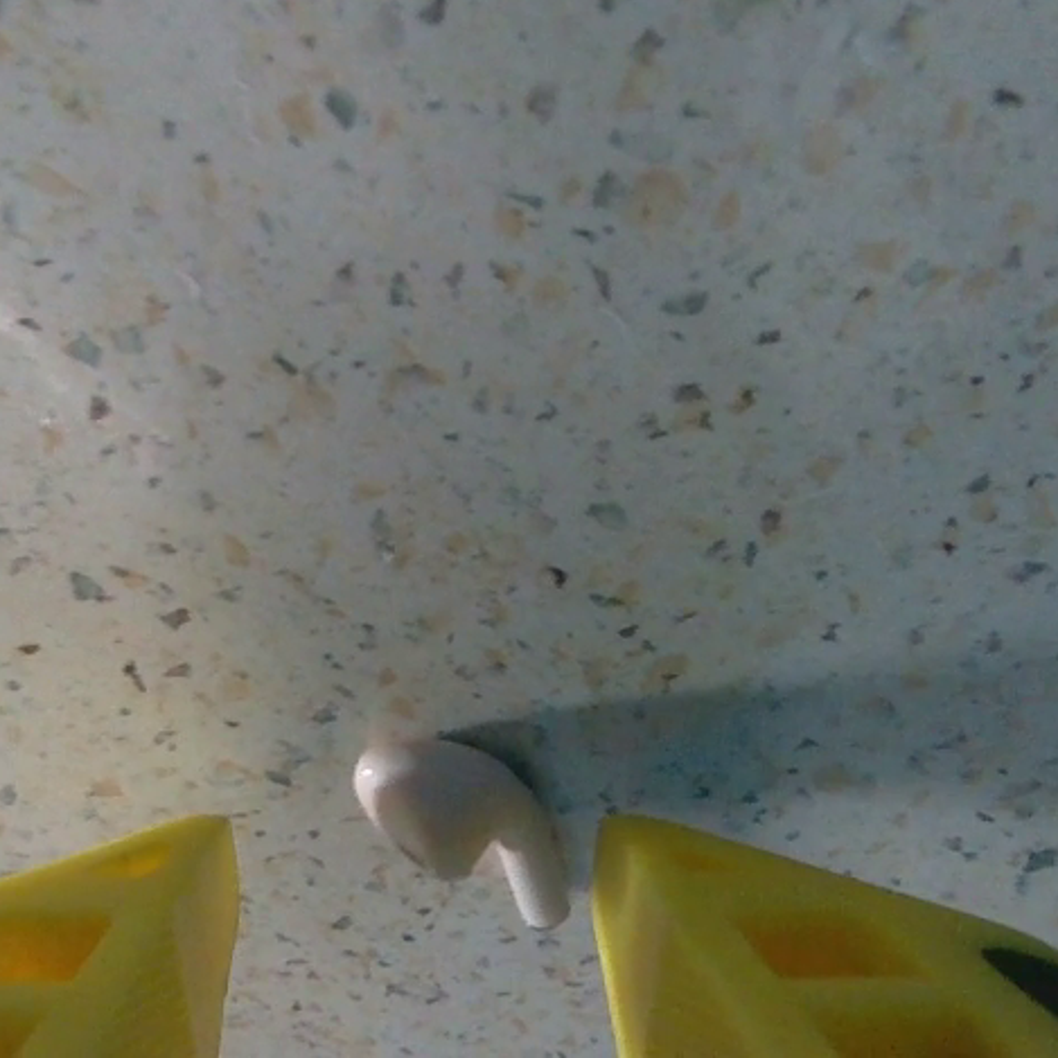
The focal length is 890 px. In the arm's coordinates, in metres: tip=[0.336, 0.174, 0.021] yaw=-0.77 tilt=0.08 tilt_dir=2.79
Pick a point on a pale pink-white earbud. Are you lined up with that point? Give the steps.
Pale pink-white earbud: pixel (436, 797)
Going straight down, the gripper lands at: (413, 818)
Error right in the image ≈ 0.001 m
Error up in the image ≈ 0.003 m
Image right, in the arm's axes = (cos(yaw), sin(yaw)) = (cos(-0.77), sin(-0.77)) = (0.718, -0.696)
Image up, in the arm's axes = (-sin(yaw), cos(yaw)) = (0.696, 0.718)
Move = error right · image right + error up · image up = 0.001 · (0.718, -0.696) + 0.003 · (0.696, 0.718) = (0.003, 0.001) m
Target = tip + move = (0.336, 0.174) + (0.003, 0.001) = (0.339, 0.175) m
Distance to move = √(0.003² + 0.001²) = 0.003 m
Lined up (within 0.02 m)? 0.003 < 0.02, so yes
